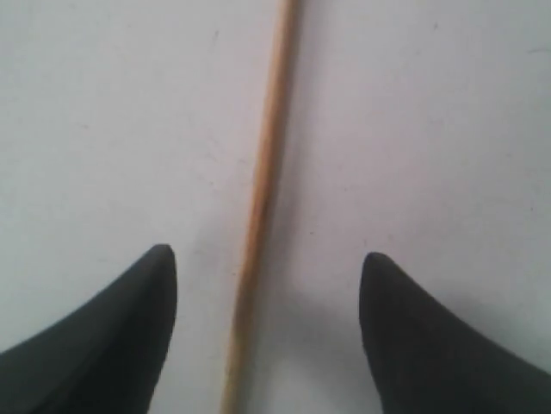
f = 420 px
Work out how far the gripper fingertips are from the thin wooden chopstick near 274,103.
0.066 metres.

